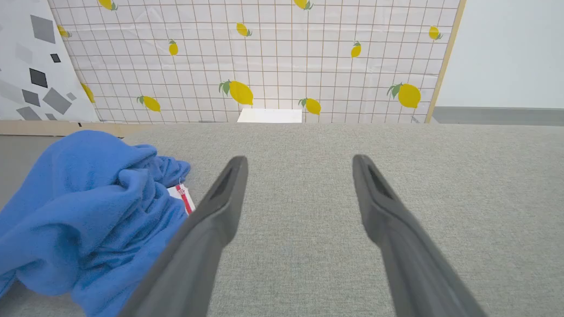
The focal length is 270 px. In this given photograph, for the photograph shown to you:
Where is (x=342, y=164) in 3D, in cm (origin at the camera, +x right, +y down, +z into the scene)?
(7.5, 0.7, 33.7)

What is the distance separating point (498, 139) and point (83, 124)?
47.96 inches

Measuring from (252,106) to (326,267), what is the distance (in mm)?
745

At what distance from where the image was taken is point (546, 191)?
0.29 metres

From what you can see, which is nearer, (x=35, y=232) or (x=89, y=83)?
(x=35, y=232)

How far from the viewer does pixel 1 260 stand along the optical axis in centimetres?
17.0

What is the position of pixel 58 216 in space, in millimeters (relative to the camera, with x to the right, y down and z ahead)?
(-140, 37, 169)

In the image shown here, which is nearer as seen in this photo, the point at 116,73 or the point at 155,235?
the point at 155,235

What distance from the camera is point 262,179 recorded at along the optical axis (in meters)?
0.32

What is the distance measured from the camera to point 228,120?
94.5 cm

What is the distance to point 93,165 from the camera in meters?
0.22

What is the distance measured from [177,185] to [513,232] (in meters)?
0.34

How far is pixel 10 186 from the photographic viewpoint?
0.83 m

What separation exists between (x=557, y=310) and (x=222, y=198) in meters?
0.27

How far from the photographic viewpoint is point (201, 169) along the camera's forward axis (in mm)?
338

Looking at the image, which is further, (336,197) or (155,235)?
(336,197)

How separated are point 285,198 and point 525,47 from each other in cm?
112.1

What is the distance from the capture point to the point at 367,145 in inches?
14.61

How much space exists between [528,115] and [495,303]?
121.5 cm

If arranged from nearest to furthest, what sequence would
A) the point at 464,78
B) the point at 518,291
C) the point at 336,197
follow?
the point at 518,291, the point at 336,197, the point at 464,78

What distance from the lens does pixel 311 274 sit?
22.1 centimetres

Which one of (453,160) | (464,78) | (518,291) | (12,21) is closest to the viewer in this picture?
(518,291)

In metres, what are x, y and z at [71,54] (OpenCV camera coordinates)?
(-0.670, -0.332, 0.834)
